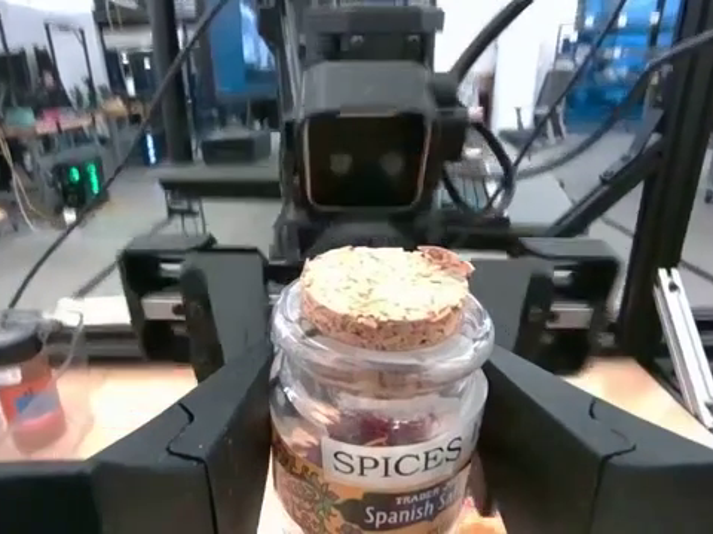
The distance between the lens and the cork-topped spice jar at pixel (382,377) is 7cm.
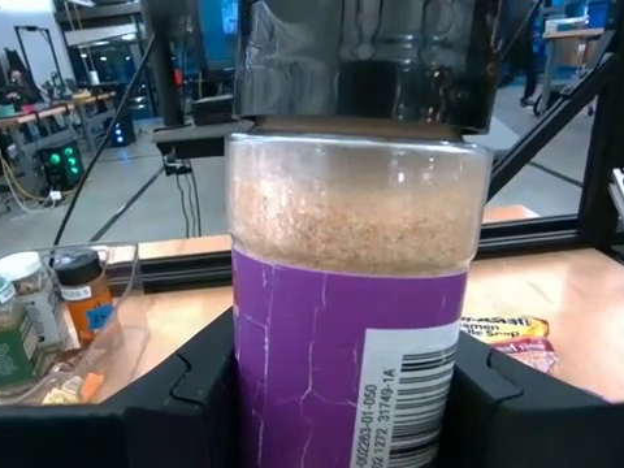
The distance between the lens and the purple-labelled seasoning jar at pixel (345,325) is 6cm.
